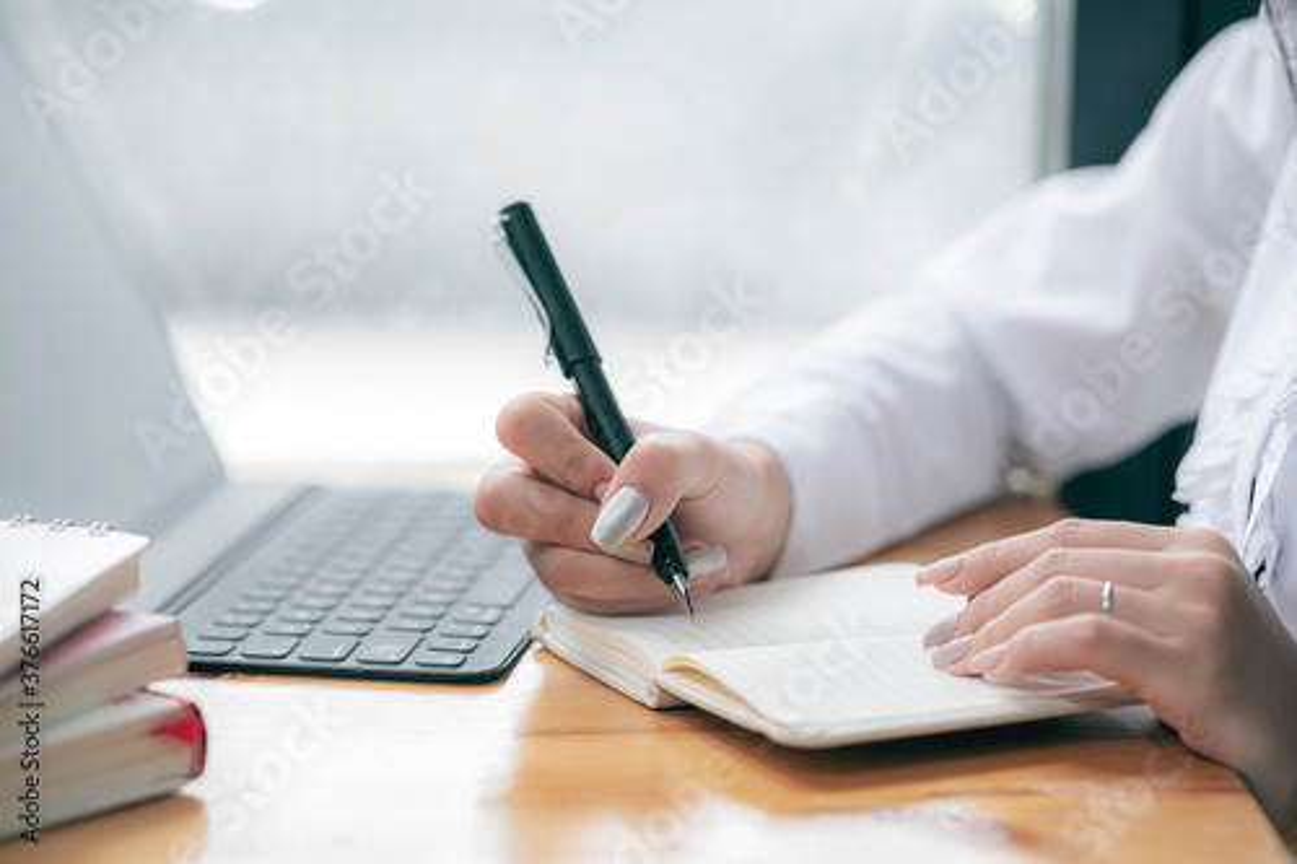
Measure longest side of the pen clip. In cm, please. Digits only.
4.9
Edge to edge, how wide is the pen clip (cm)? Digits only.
0.5
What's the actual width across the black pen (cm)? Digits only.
1.3
